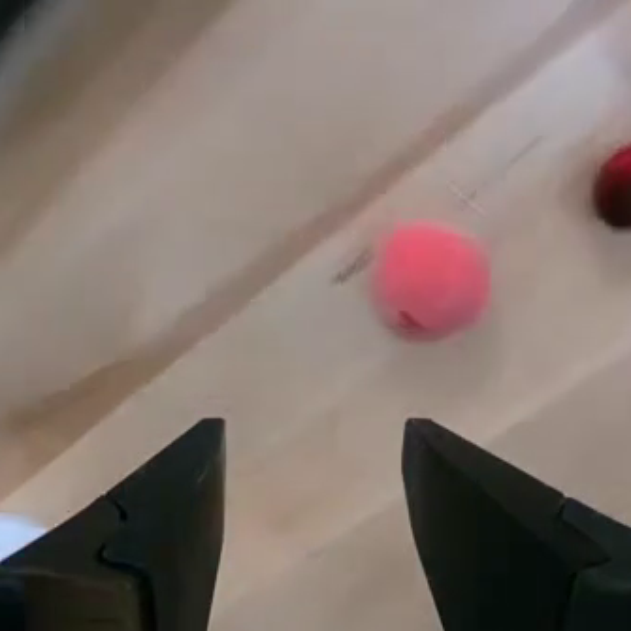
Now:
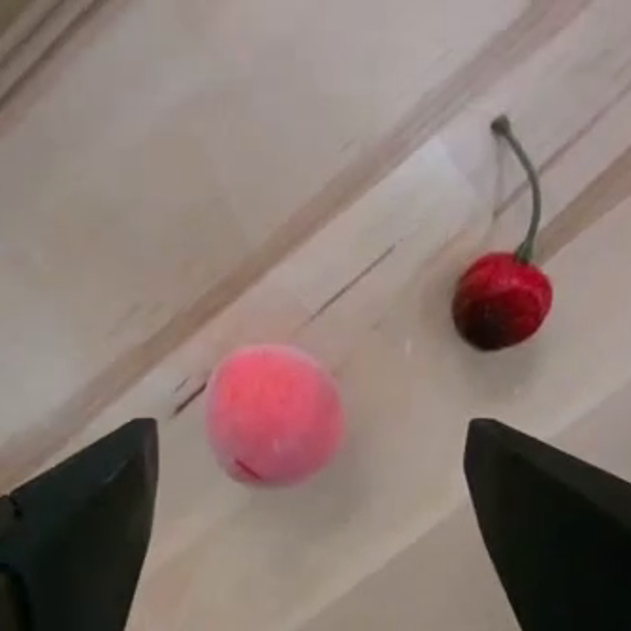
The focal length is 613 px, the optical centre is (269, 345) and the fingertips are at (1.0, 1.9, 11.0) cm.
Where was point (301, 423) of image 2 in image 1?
[459, 284]
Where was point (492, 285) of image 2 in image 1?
out of view
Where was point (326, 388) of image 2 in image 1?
[480, 257]
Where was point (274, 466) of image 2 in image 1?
[433, 318]
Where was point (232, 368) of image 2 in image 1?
[398, 237]
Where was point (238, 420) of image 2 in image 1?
[404, 280]
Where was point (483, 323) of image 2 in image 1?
[624, 203]
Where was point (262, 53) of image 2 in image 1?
out of view
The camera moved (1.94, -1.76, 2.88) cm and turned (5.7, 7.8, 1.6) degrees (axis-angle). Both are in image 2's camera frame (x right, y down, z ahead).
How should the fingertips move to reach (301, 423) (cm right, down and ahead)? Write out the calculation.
Same point in image 1: (459, 284)
Lens distortion: small
With the camera's turn undone = (459, 284) rotated by (-5.7, -7.8, -1.6) degrees = (369, 342)
Parallax in y = 342 - 423 = -81 px
Pixels from centre = 342 - 345 = -3 px
Depth = (focal length · move down - pixels from centre · move ahead) / parallax = (613 · (-1.76) - (-3) · 2.88) / (-81) = (-1078.88 - (-8.64)) / (-81) = -1070.24 / (-81) = 13.2 cm
Right of the camera = (x - centre x) · depth / focal length = (301 - 269) · 13.2 / 613 = 0.7 cm
Down from the camera = (y - centre y) · depth / focal length = (423 - 345) · 13.2 / 613 = 1.7 cm
Offset = (right, down, depth) - fingertips = (0.7, 1.7, 13.2) - (1.0, 1.9, 11.0) = (-0.3, -0.2, 2.2) cm
Between the fingers? no
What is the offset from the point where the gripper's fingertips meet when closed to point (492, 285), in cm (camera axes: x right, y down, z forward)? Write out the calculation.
Same point in image 1: out of view, so can't triangulate
Depth by eye ≈ 14.1 cm
Right of the camera = (x - centre x) · depth / focal length = (492 - 269) · 14.1 / 613 = 5.1 cm
Down from the camera = (y - centre y) · depth / focal length = (285 - 345) · 14.1 / 613 = -1.4 cm
Offset = (right, down, depth) - fingertips = (5.1, -1.4, 14.1) - (1.0, 1.9, 11.0) = (4.1, -3.3, 3.1) cm
Between the fingers? no
